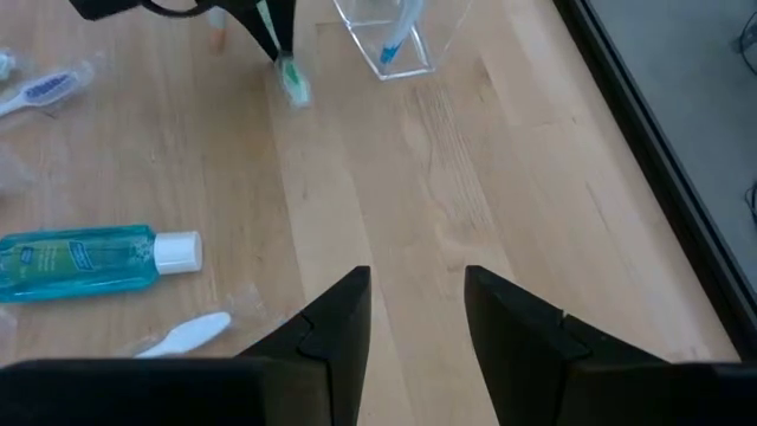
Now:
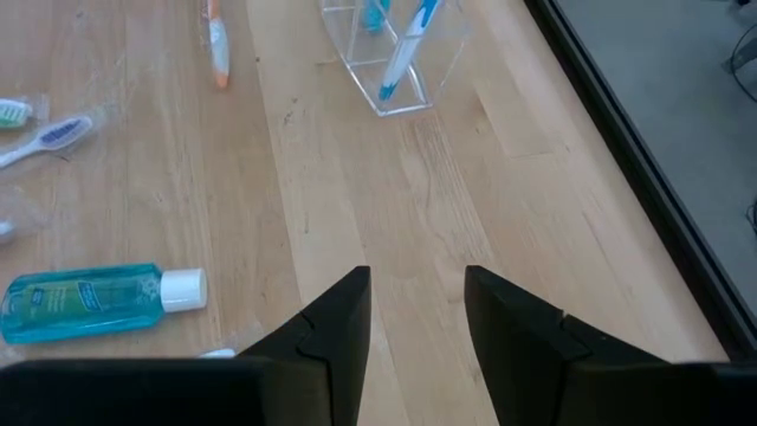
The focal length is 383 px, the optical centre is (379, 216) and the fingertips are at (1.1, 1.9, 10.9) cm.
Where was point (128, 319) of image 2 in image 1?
[121, 280]
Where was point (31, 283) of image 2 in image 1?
[20, 242]
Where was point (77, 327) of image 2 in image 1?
[70, 287]
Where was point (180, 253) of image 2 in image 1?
[174, 214]
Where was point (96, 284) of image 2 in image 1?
[88, 244]
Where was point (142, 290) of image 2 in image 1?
[135, 251]
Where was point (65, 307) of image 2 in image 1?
[56, 266]
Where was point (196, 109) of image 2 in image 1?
[190, 68]
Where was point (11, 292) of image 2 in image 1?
[1, 251]
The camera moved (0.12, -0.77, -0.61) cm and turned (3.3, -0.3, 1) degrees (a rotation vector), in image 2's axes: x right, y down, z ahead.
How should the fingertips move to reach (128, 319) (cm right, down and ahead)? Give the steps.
In image 1: (121, 280)
Lens distortion: small
Corrected for the turn = (121, 280) rotated by (-3.3, 0.3, -1) degrees = (122, 307)
Parallax in y = 307 - 319 = -12 px
Pixels from centre = 307 - 216 = 91 px
Depth = (focal length * move down - pixels from centre * move ahead) / parallax = (383 * (-0.77) - 91 * (-0.61)) / (-12) = (-294.91 - (-55.51)) / (-12) = -239.4 / (-12) = 19.9 cm
Right of the camera: about -13.2 cm
Down from the camera: about 5.5 cm
From the fingertips = (right, down, depth) - fingertips = (-13.2, 5.5, 19.9) - (1.1, 1.9, 10.9) = (-14.3, 3.6, 9.0) cm
Between the fingers? no
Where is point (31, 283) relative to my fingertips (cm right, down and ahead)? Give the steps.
In image 1: (20, 242)
Lens distortion: small
Corrected for the turn = (20, 242) rotated by (-3.3, 0.3, -1) degrees = (22, 270)
Parallax in y = 270 - 283 = -13 px
Pixels from centre = 270 - 216 = 54 px
Depth = (focal length * move down - pixels from centre * move ahead) / parallax = (383 * (-0.77) - 54 * (-0.61)) / (-13) = (-294.91 - (-32.94)) / (-13) = -261.97 / (-13) = 20.2 cm
Right of the camera: about -18.6 cm
Down from the camera: about 3.6 cm
From the fingertips = (right, down, depth) - fingertips = (-18.6, 3.6, 20.2) - (1.1, 1.9, 10.9) = (-19.7, 1.7, 9.3) cm
Between the fingers? no
